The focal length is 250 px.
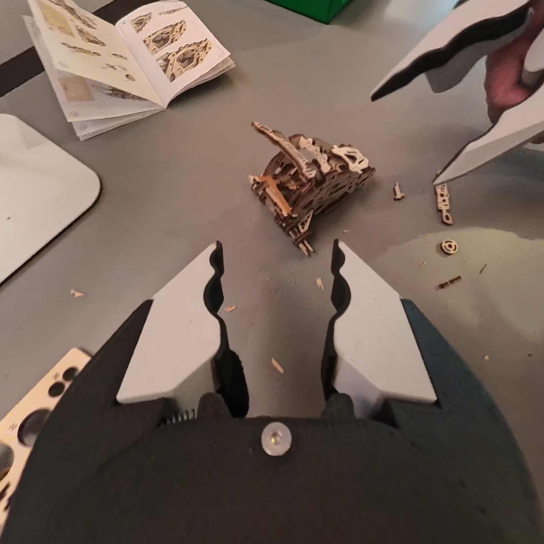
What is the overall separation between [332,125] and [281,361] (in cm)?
23.5

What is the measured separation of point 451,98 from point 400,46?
0.099 meters

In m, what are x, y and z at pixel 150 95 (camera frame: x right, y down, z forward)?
(-0.123, -0.181, 0.252)

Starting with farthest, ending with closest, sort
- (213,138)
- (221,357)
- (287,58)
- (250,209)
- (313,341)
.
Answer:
(287,58) > (213,138) > (250,209) > (313,341) > (221,357)

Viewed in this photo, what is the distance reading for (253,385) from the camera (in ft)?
0.559

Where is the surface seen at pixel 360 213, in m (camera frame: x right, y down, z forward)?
(0.080, -0.053, 0.215)

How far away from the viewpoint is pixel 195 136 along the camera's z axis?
0.246m

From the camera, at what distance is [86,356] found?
0.175m

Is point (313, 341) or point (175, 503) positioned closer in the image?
point (175, 503)

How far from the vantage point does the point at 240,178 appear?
0.229m

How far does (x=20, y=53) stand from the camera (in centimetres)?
29.0

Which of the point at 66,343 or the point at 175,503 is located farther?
the point at 66,343

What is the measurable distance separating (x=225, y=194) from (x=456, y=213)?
8.20 inches

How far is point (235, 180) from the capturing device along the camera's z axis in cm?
22.8

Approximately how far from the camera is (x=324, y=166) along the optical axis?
16.8cm

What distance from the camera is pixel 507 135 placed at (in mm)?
140

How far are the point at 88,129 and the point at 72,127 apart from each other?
0.077 feet

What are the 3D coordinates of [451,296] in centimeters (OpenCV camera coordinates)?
(14.2, 1.9, 18.9)

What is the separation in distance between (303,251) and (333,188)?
0.177ft

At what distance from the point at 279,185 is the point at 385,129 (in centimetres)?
14.8

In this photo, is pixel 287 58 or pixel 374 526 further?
pixel 287 58

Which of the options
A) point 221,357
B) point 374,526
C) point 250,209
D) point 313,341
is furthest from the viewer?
point 250,209

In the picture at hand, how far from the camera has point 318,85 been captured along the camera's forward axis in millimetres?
270
